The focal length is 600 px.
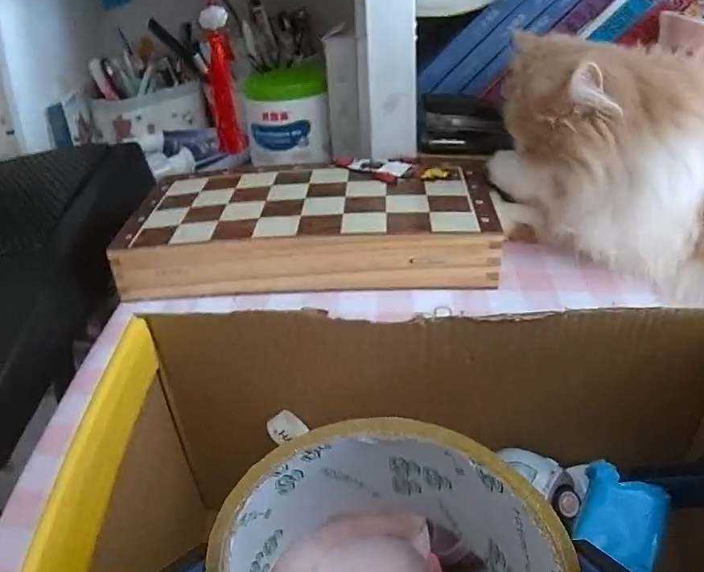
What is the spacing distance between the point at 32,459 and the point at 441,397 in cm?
24.3

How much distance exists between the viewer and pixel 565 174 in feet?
1.35

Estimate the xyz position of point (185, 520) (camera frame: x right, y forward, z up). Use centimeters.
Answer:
(-7.2, 23.2, -9.6)

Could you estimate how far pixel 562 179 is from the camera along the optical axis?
416mm

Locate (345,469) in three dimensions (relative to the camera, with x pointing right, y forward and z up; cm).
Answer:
(-0.2, 14.8, -4.7)

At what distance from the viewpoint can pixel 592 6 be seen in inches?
19.73

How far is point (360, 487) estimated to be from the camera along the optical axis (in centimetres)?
15.1

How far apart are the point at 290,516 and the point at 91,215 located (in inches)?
16.20

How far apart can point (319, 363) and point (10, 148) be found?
1.986ft

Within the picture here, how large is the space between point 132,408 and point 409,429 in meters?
0.10

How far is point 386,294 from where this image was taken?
16.39 inches

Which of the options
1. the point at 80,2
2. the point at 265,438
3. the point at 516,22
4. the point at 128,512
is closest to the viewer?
the point at 128,512

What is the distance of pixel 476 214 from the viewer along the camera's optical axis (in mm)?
420

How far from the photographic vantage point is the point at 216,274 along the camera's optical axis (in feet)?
1.37

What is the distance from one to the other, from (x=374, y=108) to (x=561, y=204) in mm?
177

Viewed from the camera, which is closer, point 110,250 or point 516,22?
point 110,250

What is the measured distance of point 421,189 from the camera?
45.7cm

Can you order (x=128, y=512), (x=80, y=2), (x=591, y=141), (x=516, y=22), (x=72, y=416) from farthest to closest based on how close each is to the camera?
(x=80, y=2)
(x=516, y=22)
(x=591, y=141)
(x=72, y=416)
(x=128, y=512)

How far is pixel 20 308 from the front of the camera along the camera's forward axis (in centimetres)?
39.3

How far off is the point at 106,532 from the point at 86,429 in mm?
32

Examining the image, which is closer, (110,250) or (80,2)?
(110,250)

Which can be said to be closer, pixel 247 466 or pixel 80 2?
pixel 247 466

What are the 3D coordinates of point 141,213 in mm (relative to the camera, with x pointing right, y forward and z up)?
(-168, 461, 63)
